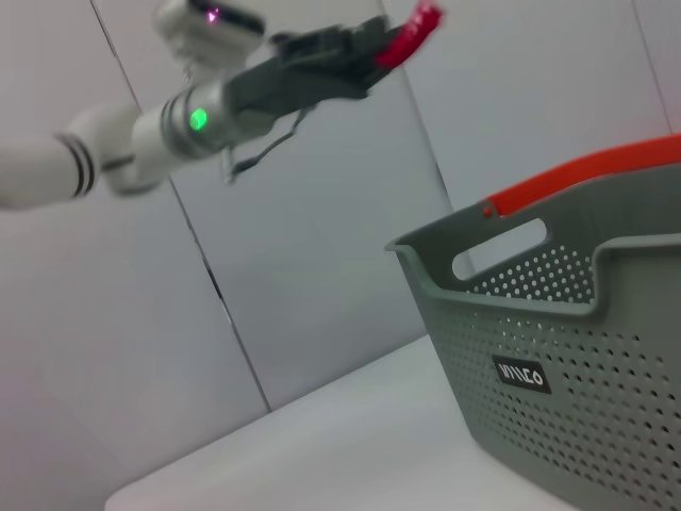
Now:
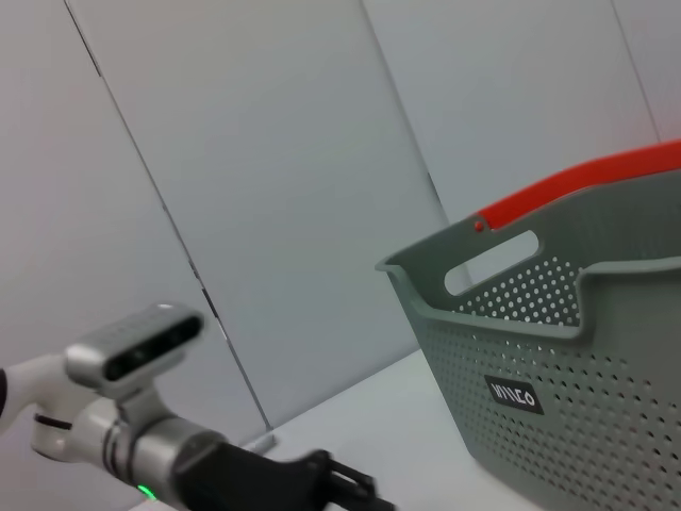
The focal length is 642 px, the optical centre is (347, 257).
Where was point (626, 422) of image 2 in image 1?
[635, 399]
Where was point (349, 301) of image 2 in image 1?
[353, 287]
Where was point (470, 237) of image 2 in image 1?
[479, 223]
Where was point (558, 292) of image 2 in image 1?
[564, 280]
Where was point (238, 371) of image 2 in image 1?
[241, 352]
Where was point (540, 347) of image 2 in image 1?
[550, 326]
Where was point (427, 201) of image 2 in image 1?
[434, 190]
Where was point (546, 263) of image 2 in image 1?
[553, 251]
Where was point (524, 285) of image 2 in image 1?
[530, 273]
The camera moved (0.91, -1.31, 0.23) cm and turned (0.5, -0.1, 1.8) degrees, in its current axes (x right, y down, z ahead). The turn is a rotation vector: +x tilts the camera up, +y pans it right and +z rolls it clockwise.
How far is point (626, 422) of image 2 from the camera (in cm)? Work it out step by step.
Same point in image 1: (635, 399)
Lens distortion: small
Corrected for the turn = (635, 399) rotated by (-0.5, 0.1, -1.8) degrees = (641, 396)
Shift in y = 396 - 422 = -26 px
Pixels from centre = 396 - 257 = 139 px
Depth = (focal length * move down - pixels from centre * move ahead) / shift = (642 * (-1.31) - 139 * 0.23) / (-26) = (-841.02 - 31.97) / (-26) = -872.99 / (-26) = 33.6 cm
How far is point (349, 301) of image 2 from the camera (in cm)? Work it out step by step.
Same point in image 1: (353, 287)
Lens distortion: small
Corrected for the turn = (353, 287) rotated by (-0.5, 0.1, -1.8) degrees = (355, 292)
Shift in y = 292 - 301 = -9 px, too small to triangulate
Depth: about 92.2 cm
